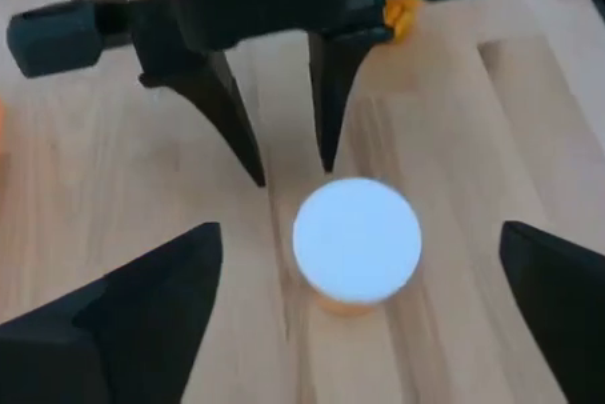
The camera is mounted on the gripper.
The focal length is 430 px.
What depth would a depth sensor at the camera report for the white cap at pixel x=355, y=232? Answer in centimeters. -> 14.7 cm
